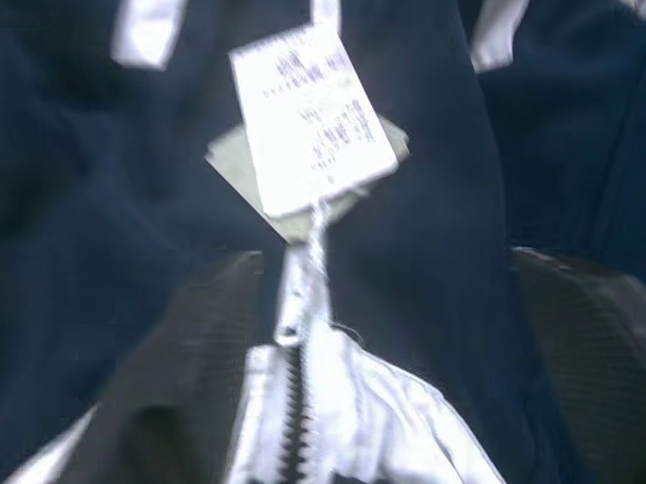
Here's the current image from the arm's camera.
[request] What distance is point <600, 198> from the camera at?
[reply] About 17.7 centimeters
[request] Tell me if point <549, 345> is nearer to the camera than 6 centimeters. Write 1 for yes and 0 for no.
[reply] 0
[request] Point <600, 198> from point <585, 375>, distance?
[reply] About 12.9 centimeters
